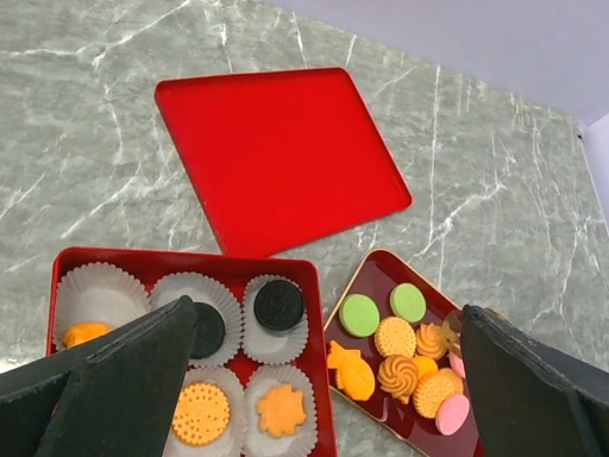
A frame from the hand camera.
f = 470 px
Which sideways direction, as seen in the image, moves the gripper away from the red tray at (458, 454)?
[a] left [b] right
-> a
Does the pink cookie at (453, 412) have to be shifted right or left in the frame to come in line with the gripper?
[a] left [b] right
-> a
Does 5 cm of forward motion overshoot the pink cookie, in terms of where the gripper's fingertips end up?
[a] No [b] Yes
-> a
